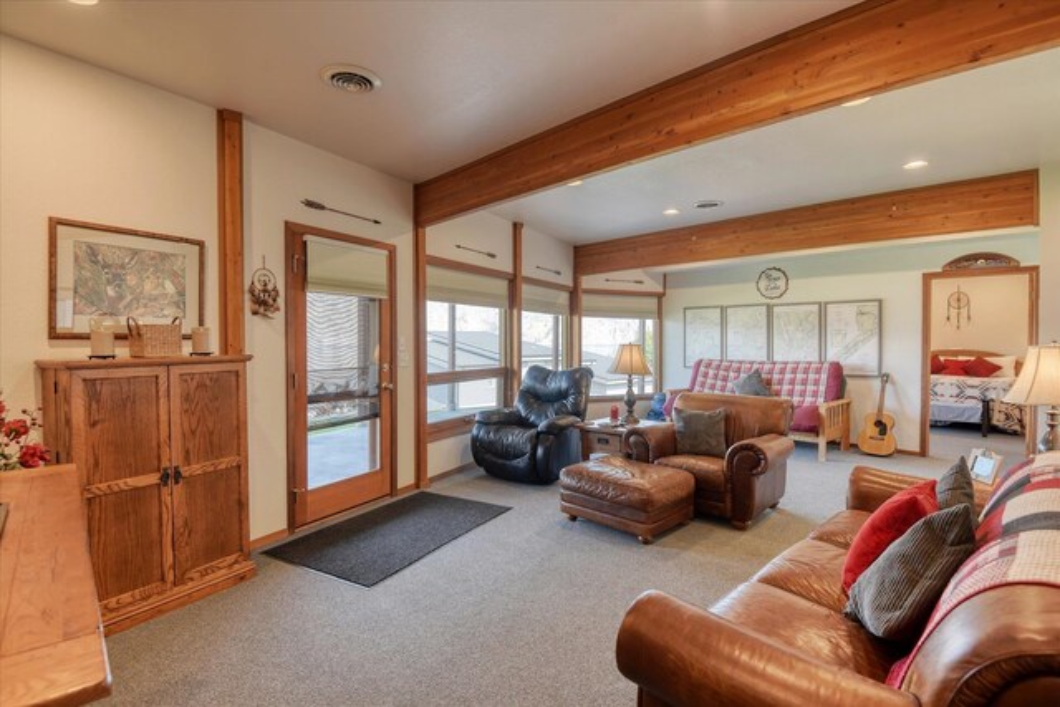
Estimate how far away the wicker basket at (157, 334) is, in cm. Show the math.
Edge pixels: (127, 337), (181, 337)
Physical span ≈ 26.8 cm
Span in pixels = 181 − 127 = 54 px
Focal length ≈ 500 px
Distance = focal length × physical span / span in pixels = 500 × 26.8 / 54 = 248.1 cm
